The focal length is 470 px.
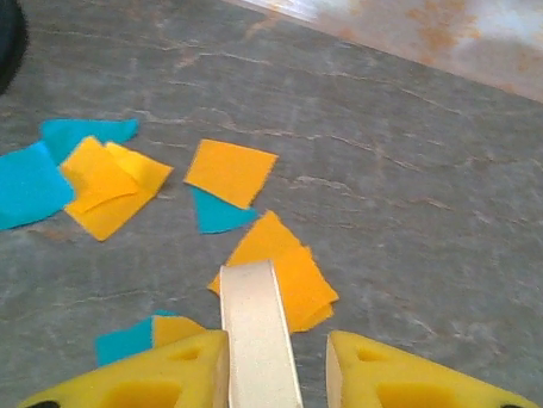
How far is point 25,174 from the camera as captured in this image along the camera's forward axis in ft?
0.98

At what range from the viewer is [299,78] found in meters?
0.36

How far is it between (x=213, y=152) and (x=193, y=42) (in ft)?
0.37

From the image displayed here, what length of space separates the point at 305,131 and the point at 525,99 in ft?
0.63

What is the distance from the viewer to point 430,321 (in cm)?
27.5

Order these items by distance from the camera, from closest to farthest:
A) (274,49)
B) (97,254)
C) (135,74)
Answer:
(97,254) < (135,74) < (274,49)

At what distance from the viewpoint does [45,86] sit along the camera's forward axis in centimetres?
33.9

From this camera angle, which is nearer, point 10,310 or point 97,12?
point 10,310

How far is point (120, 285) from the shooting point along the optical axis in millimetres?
270

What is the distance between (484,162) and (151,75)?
25.8 cm

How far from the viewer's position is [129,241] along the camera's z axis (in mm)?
284

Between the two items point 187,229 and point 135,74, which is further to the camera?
point 135,74

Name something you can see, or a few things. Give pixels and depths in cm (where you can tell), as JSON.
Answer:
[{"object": "grey table", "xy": [465, 218], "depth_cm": 31.3}, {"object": "orange scrap", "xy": [292, 266], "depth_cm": 28.4}, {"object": "cream-white brush handle", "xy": [256, 338]}]

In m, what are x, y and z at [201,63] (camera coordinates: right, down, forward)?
(-0.055, -0.111, 0.364)

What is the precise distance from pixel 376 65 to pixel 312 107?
0.08 m

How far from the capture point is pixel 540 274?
29.6 centimetres

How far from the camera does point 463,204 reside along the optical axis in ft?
1.04

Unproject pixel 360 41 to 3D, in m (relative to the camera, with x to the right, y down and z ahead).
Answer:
(0.076, -0.140, 0.392)
